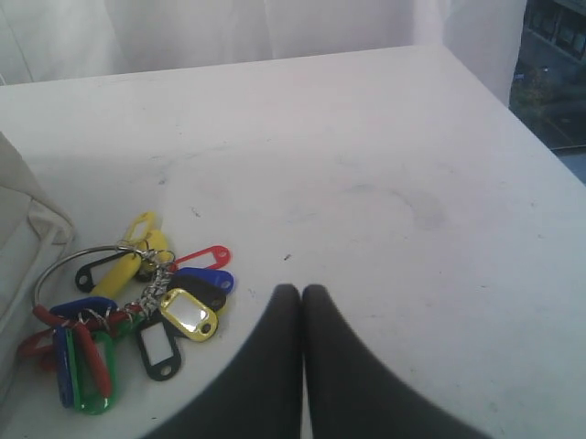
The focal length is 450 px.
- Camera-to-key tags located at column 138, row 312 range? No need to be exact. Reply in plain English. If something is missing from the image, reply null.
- I'd estimate 31 cm.
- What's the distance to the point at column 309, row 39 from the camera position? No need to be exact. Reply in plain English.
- Maybe 78 cm.
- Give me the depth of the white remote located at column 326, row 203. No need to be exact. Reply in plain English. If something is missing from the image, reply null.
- null
